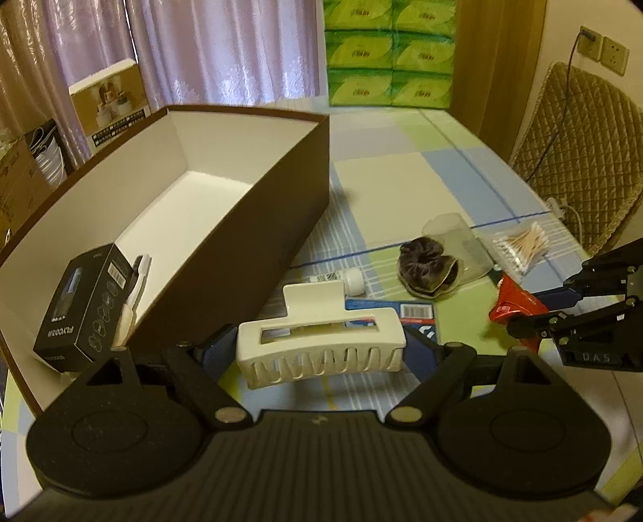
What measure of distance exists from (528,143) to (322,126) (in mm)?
821

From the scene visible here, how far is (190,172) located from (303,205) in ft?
0.80

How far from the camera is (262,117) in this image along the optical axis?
30.9 centimetres

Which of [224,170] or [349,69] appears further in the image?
[349,69]

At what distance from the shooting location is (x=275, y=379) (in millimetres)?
137

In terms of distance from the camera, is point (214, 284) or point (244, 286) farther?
point (244, 286)

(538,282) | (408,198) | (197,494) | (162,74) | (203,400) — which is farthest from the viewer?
(162,74)

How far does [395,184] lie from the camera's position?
0.39m

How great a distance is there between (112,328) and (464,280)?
0.35 m

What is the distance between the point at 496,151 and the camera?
871 millimetres

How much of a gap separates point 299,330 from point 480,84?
2.881 feet

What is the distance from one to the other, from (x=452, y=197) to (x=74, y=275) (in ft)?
1.53

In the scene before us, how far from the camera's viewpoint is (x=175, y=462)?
0.04 m

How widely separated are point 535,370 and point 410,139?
18.68 inches

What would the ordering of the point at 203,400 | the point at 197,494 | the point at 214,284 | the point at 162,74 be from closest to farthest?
1. the point at 197,494
2. the point at 203,400
3. the point at 214,284
4. the point at 162,74

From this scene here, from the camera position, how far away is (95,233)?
0.30 metres

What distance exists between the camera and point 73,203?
258 millimetres

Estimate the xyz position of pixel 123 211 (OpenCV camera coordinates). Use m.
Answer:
(-0.264, -0.060, 0.336)

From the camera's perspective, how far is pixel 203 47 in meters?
1.06

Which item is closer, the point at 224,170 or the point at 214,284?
the point at 214,284

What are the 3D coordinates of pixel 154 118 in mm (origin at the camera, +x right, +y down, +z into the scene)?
(-226, -186, 330)

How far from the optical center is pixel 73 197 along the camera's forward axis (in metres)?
0.26

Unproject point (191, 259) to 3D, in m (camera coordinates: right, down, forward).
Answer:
(-0.073, 0.002, 0.158)
